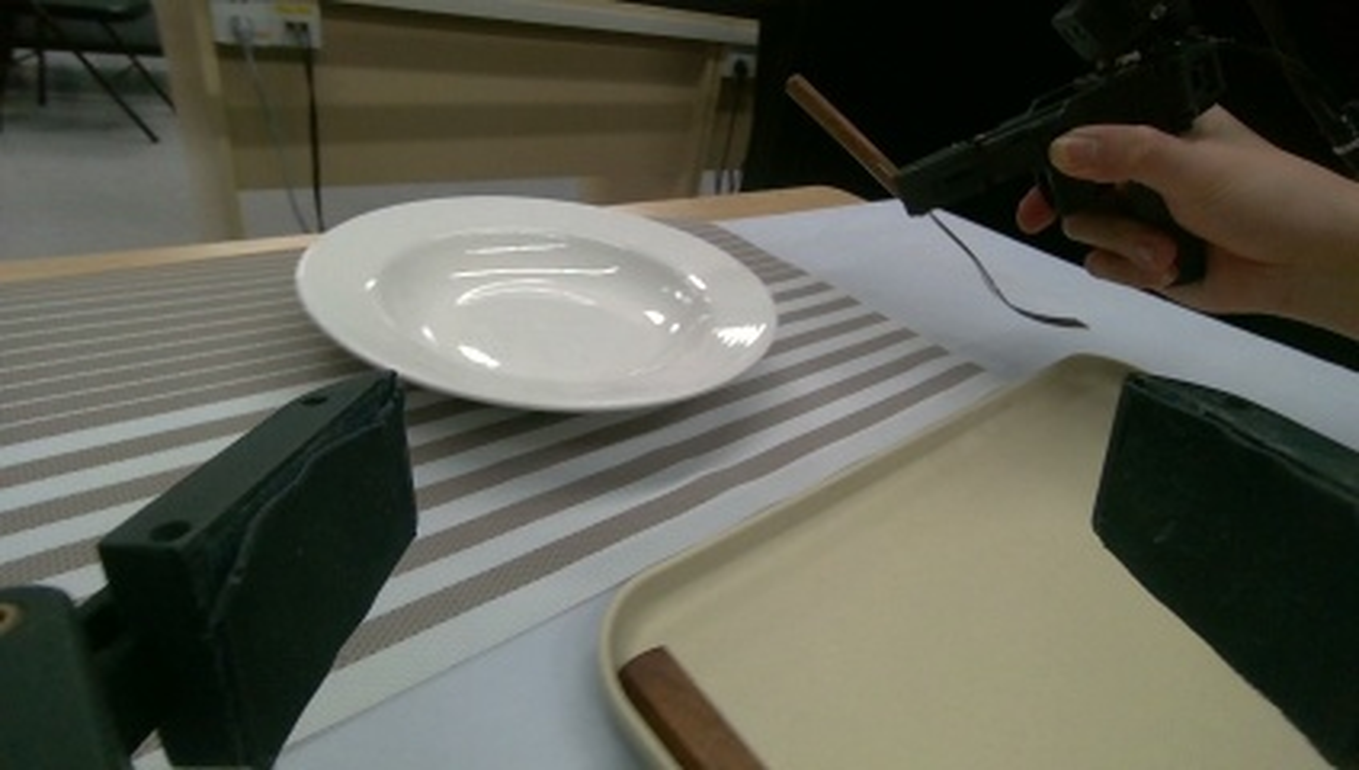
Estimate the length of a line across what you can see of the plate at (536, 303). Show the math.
Physical size ≈ 20.2 cm
Opposite edges: (296, 273), (773, 333)
Size in pixels = sqrt((773 - 296)^2 + (333 - 273)^2) = 481 px
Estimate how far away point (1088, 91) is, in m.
0.310
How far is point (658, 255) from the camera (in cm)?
38.8
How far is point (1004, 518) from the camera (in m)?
0.281
